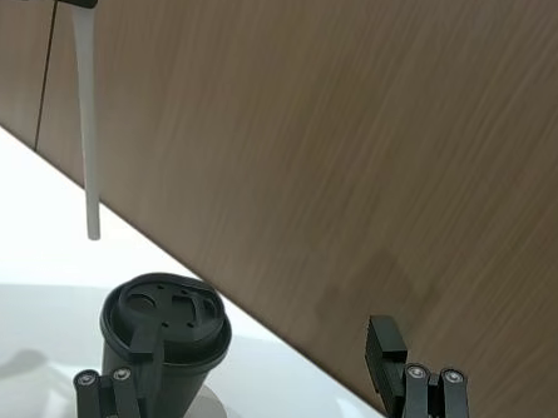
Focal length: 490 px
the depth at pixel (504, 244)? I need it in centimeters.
Estimated at 38.3 cm.
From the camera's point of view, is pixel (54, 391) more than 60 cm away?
No
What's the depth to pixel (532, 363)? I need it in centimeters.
That's 38.8 cm.
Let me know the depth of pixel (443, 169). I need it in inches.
It's 15.6 in away.
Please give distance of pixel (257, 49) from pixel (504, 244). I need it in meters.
Looks like 0.268 m.
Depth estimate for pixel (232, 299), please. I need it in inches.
The camera is 21.1 in from pixel (232, 299).
